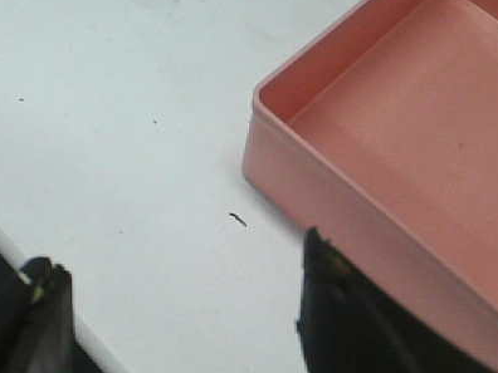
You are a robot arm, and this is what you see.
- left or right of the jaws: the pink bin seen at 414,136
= right
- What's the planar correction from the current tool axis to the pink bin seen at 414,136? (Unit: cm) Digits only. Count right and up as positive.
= [19.0, -11.1]
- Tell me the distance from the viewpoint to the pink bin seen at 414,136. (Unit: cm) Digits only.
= 50.2
